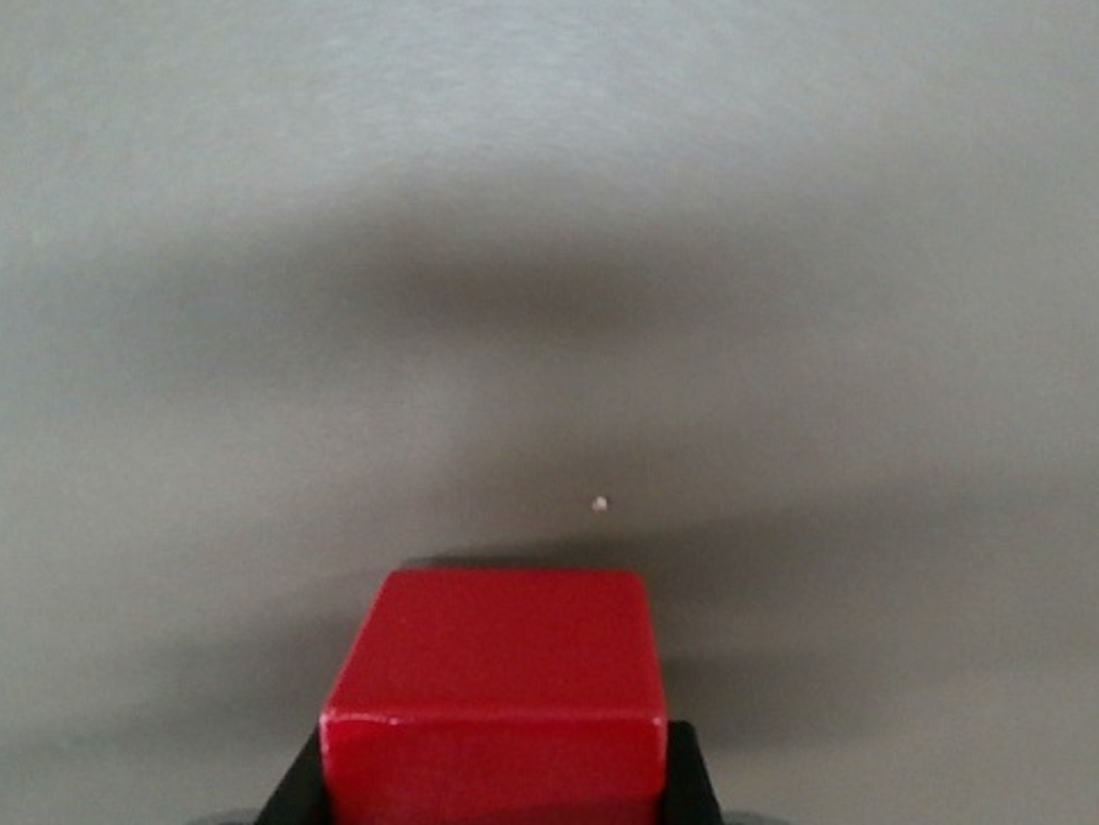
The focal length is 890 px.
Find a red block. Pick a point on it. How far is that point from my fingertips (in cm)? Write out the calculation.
Where the fingertips would meet: at (503, 767), depth ≈ 16.4 cm
Red block: at (493, 730), depth ≈ 12.4 cm
Ahead = object depth - fingertip depth = 12.4 - 16.4 = -4.0 cm
Right of the fingertips ≈ 0.1 cm
Down from the fingertips ≈ -2.0 cm
Straight-line distance = √(ahead² + right² + down²) = √((-4.0)² + 0.1² + (-2.0)²) = 4.5 cm
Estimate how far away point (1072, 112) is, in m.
0.150
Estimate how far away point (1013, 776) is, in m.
0.190
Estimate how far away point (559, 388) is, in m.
0.162
